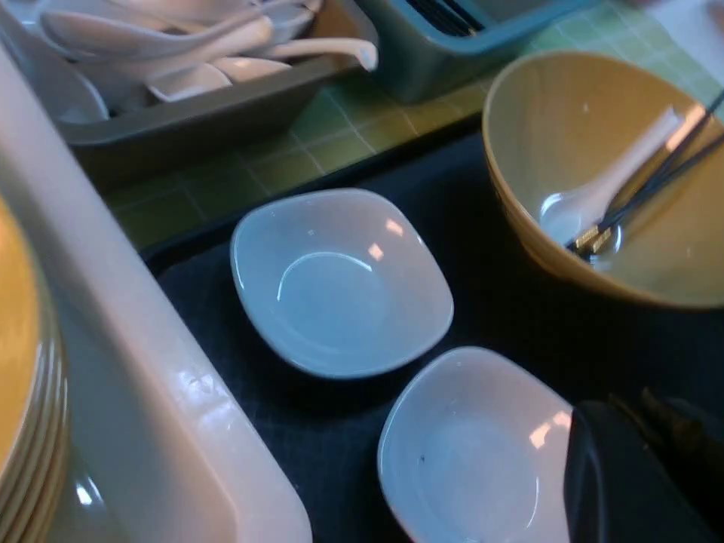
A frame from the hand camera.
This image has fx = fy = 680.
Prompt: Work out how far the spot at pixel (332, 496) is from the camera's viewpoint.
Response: The depth is 36.0 cm.

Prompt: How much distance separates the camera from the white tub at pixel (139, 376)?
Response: The white tub at pixel (139, 376) sits about 23.5 cm away.

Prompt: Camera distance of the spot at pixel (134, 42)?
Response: It's about 39.9 cm away.

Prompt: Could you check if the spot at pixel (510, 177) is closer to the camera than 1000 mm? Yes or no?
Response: Yes

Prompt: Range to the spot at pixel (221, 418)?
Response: Roughly 22.9 cm from the viewpoint.

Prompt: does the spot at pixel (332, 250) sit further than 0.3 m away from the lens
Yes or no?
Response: Yes

